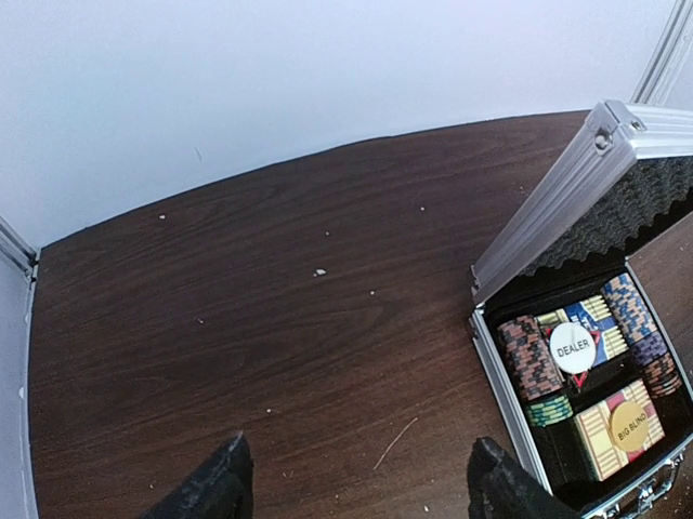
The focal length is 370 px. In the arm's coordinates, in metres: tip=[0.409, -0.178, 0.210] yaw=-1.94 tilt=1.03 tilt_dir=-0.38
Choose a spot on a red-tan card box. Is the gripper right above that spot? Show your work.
Red-tan card box: at (596, 439)
Going straight down, the gripper lands at: (356, 479)
Gap right in the picture ~ 0.203 m
Gap up in the picture ~ 0.010 m
Picture right, in the arm's axes = (cos(yaw), sin(yaw)) = (cos(-1.94), sin(-1.94)) = (-0.361, -0.933)
Picture up, in the arm's axes = (-sin(yaw), cos(yaw)) = (0.933, -0.361)
Move = gap right * picture right + gap up * picture up = 0.203 * (-0.361, -0.933) + 0.010 * (0.933, -0.361) = (-0.064, -0.193) m
Goal = tip + move = (0.409, -0.178) + (-0.064, -0.193) = (0.345, -0.371) m
Distance to move = sqrt((-0.064)**2 + (-0.193)**2) = 0.203 m
Lined up (within 0.02 m)? 0.203 >= 0.02, so no
